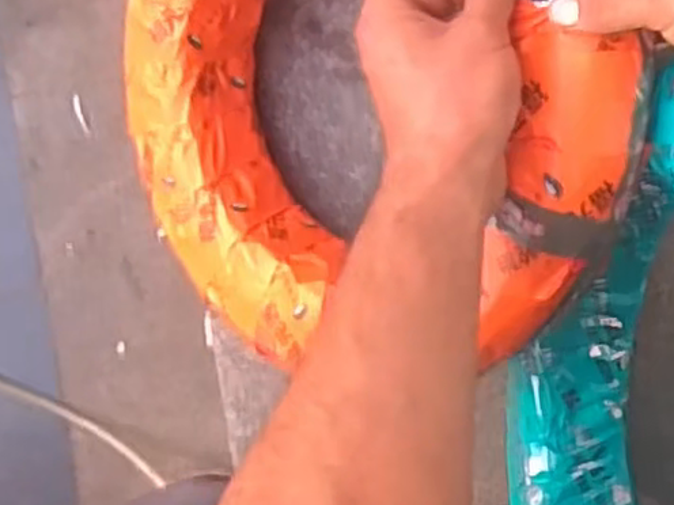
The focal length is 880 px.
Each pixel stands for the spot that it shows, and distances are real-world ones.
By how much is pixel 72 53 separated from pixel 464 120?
585mm

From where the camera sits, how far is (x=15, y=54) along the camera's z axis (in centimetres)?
87.2

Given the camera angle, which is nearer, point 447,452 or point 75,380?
point 447,452

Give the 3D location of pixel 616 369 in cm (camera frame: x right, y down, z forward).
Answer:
(20.0, 8.3, 61.4)

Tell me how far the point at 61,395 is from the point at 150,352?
0.320 ft

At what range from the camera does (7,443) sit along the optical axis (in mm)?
927

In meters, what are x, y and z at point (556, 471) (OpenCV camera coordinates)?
(0.148, 0.145, 0.586)

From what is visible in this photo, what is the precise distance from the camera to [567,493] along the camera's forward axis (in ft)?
1.891

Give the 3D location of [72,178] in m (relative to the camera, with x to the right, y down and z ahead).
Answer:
(-0.244, -0.073, 0.880)

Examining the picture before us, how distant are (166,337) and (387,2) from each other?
1.781ft

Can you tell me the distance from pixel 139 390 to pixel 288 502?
63.2 cm

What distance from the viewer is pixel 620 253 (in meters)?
0.589

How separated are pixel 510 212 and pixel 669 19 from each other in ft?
0.423

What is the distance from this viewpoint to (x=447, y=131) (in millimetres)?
376

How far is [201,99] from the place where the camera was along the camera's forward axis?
628 mm

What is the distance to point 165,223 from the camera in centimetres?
64.2

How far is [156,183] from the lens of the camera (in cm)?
64.4

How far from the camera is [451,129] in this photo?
37.6cm

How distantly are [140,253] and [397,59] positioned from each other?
54.1 cm
